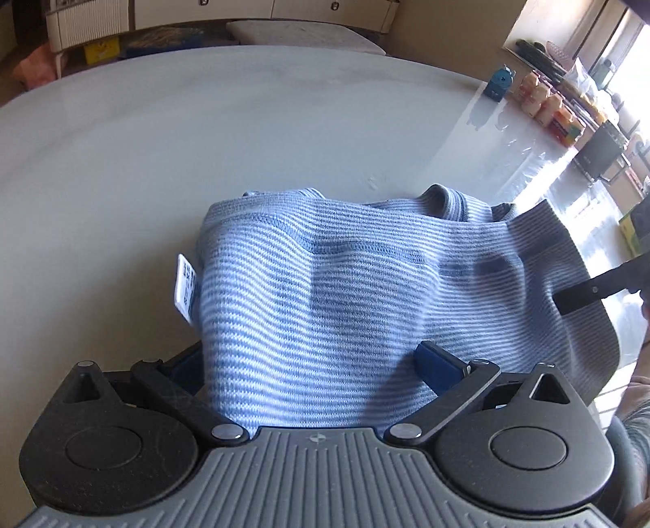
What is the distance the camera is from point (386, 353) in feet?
0.418

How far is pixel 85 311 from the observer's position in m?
0.149

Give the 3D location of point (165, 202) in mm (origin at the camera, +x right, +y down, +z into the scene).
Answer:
(-107, -49, 196)

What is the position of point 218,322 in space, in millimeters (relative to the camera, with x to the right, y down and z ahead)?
(-34, 19, 103)

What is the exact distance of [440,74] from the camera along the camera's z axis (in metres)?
0.468

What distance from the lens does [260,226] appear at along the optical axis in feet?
0.429

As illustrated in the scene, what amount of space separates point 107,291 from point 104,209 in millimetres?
70

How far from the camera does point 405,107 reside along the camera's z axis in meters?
0.342

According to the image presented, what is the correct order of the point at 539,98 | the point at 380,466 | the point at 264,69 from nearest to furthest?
the point at 380,466, the point at 264,69, the point at 539,98

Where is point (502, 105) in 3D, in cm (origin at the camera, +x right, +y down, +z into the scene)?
(40.1, -35.2, 48.3)

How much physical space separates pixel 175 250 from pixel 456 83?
1.919 ft

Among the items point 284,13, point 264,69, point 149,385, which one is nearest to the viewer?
point 149,385

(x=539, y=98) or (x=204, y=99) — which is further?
(x=539, y=98)

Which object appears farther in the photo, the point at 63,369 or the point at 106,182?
the point at 106,182

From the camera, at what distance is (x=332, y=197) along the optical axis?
0.753 feet

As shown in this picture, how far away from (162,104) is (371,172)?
0.737 feet

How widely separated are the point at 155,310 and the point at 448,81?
1.959 ft

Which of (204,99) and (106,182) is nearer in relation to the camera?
(106,182)

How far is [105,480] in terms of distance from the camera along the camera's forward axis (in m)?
0.038

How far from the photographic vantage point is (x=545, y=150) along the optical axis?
0.430 meters

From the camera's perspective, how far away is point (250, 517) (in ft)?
0.123

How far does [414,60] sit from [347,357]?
171.6cm

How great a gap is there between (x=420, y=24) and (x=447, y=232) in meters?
1.648
